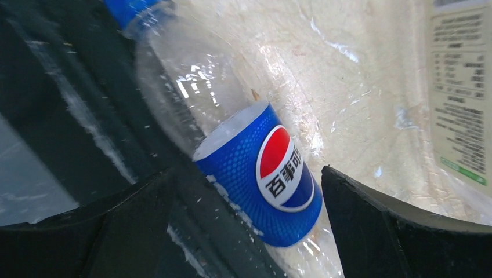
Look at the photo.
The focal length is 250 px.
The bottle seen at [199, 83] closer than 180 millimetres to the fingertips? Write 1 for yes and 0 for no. 1
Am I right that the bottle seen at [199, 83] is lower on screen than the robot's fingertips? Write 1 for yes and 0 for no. 0
